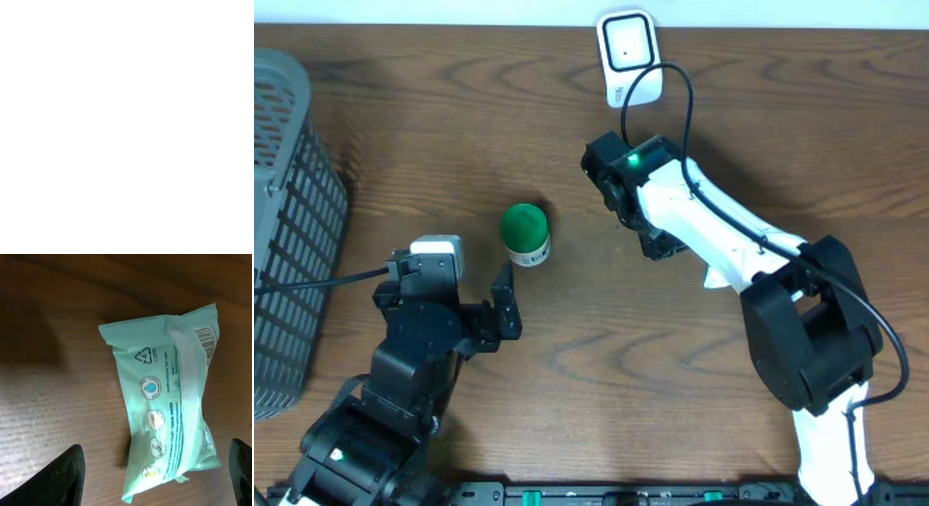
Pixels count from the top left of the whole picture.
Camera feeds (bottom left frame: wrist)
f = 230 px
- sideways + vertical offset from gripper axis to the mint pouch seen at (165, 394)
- Right 0.7cm / up 1.0cm.
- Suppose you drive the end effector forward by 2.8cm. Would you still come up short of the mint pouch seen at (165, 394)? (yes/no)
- Yes.
